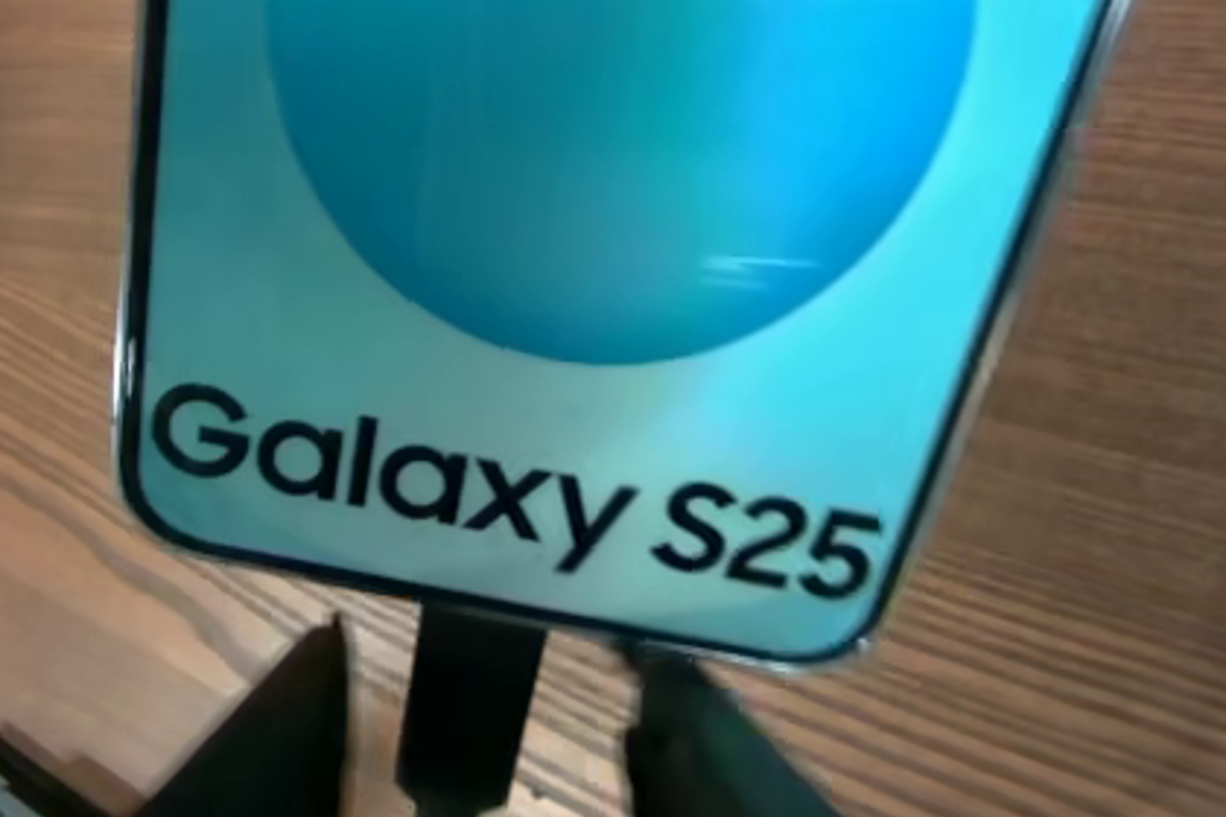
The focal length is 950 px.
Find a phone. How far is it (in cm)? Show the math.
Location: (617, 68)
Opposite edges: (135, 172), (1029, 236)
Apparent span = sqrt((1029 - 135)^2 + (236 - 172)^2) = 896 px
Actual span: about 6.8 cm
Distance from the camera = focal length * actual span / apparent span = 950 * 6.8 / 896 = 7.2 cm
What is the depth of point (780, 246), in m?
0.071
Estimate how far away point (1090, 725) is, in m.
0.248
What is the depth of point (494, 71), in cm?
6.9
